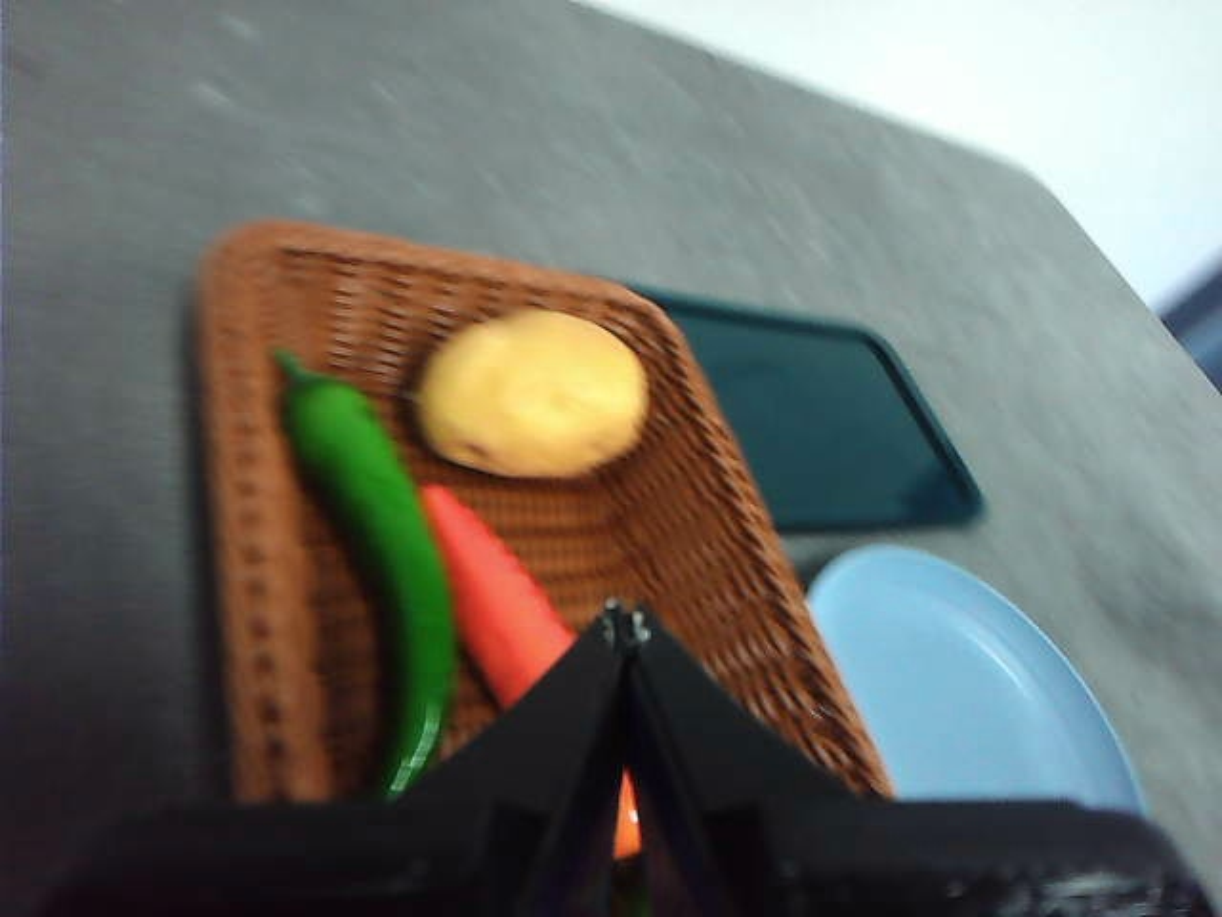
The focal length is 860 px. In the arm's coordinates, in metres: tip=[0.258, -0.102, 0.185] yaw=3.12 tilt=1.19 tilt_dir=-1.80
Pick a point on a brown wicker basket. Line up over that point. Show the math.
Brown wicker basket: at (268, 575)
Going straight down, the gripper lands: below the picture
Error right in the picture ≈ -0.050 m
Error up in the picture ≈ 0.072 m
Picture right, in the arm's axes = (cos(yaw), sin(yaw)) = (cos(3.12), sin(3.12)) = (-1.000, 0.022)
Picture up, in the arm's axes = (-sin(yaw), cos(yaw)) = (-0.022, -1.000)
Move = error right × picture right + error up × picture up = -0.050 × (-1.000, 0.022) + 0.072 × (-0.022, -1.000) = (0.048, -0.073) m
New position = tip + move = (0.258, -0.102) + (0.048, -0.073) = (0.306, -0.175) m
Length of the move = √(0.048² + (-0.073)²) = 0.087 m
Lined up before moving (within 0.02 m)? 0.087 ≥ 0.02, so no
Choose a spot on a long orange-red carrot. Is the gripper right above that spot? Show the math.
Long orange-red carrot: at (501, 616)
Going straight down, the gripper lands: below the picture
Error right in the picture ≈ 0.022 m
Error up in the picture ≈ 0.097 m
Picture right, in the arm's axes = (cos(yaw), sin(yaw)) = (cos(3.12), sin(3.12)) = (-1.000, 0.022)
Picture up, in the arm's axes = (-sin(yaw), cos(yaw)) = (-0.022, -1.000)
Move = error right × picture right + error up × picture up = 0.022 × (-1.000, 0.022) + 0.097 × (-0.022, -1.000) = (-0.024, -0.097) m
New position = tip + move = (0.258, -0.102) + (-0.024, -0.097) = (0.234, -0.199) m
Length of the move = √((-0.024)² + (-0.097)²) = 0.100 m
Lined up (within 0.02 m)? 0.100 ≥ 0.02, so no
